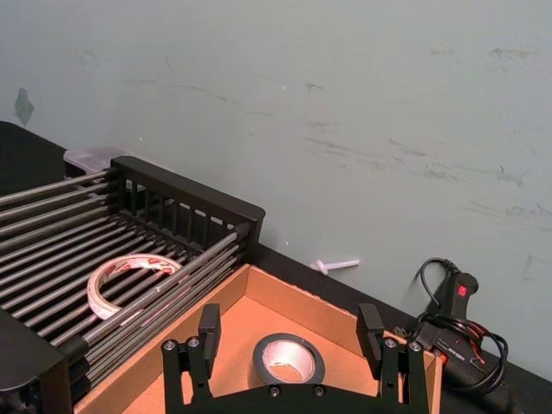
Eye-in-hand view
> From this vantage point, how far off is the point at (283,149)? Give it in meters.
0.432 m from the camera.
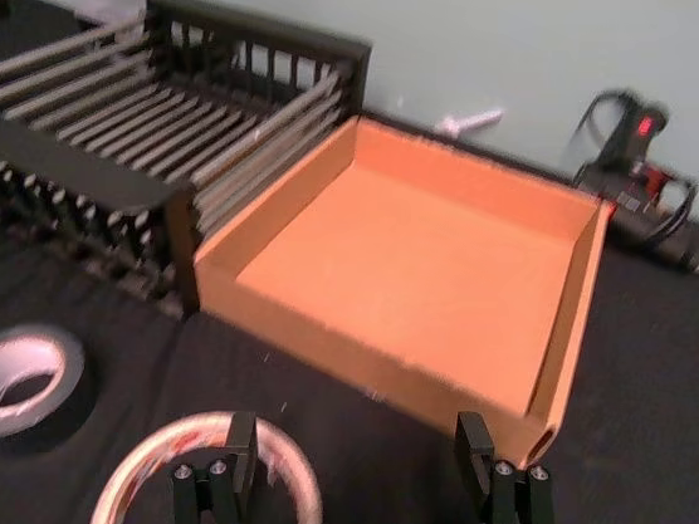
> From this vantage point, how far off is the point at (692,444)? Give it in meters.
0.255 m from the camera.
